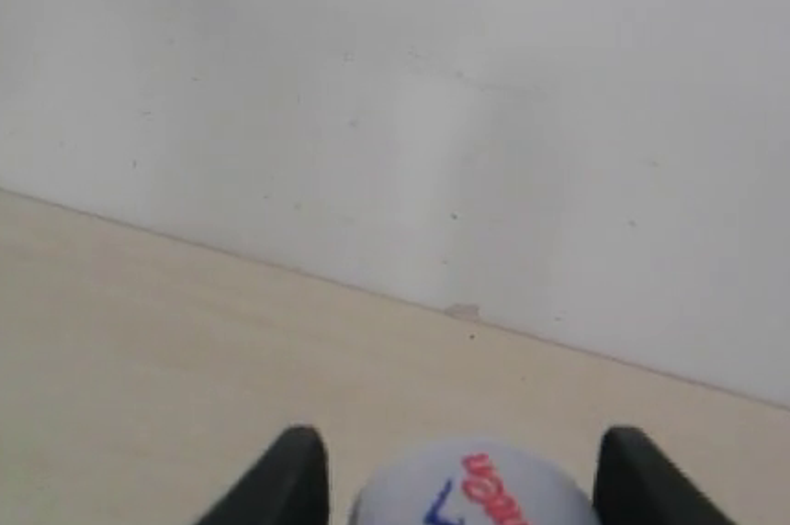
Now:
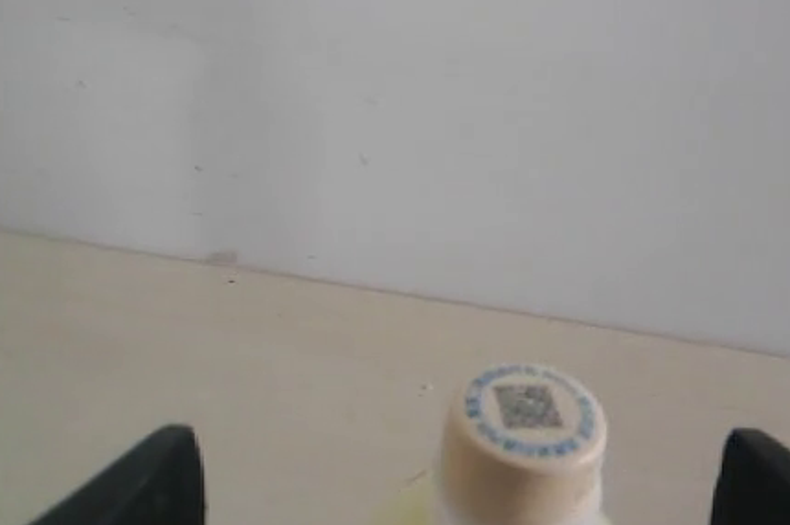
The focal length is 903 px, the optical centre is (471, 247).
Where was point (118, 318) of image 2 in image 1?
[363, 359]
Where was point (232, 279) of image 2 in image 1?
[474, 329]
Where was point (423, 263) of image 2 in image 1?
[683, 334]
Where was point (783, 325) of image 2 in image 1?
out of view
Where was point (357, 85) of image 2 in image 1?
[641, 137]
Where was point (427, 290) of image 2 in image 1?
[682, 364]
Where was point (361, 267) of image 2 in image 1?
[612, 330]
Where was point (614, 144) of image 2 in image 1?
out of view
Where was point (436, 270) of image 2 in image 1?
[697, 344]
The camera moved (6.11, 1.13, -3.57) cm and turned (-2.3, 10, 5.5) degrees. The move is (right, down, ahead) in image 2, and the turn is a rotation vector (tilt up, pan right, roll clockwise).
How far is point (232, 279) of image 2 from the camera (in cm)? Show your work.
In image 1: (474, 329)
Lens distortion: small
Without the rotation = (474, 329) rotated by (2.3, -10, -5.5) degrees = (322, 300)
Shift in x = 322 - 232 = 90 px
Pixels from centre = 322 - 471 = -149 px
Depth = (focal length * move right - pixels from centre * move ahead) / shift = (903 * 6.11 - (-149) * (-3.57)) / 90 = (5517.33 - 531.93) / 90 = 4985.4 / 90 = 55.4 cm
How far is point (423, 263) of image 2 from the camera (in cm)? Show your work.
In image 1: (683, 334)
Lens distortion: small
Without the rotation = (683, 334) rotated by (2.3, -10, -5.5) degrees = (527, 283)
Shift in x = 527 - 423 = 104 px
Pixels from centre = 527 - 471 = 56 px
Depth = (focal length * move right - pixels from centre * move ahead) / shift = (903 * 6.11 - 56 * (-3.57)) / 104 = (5517.33 - (-199.92)) / 104 = 5717.25 / 104 = 55.0 cm
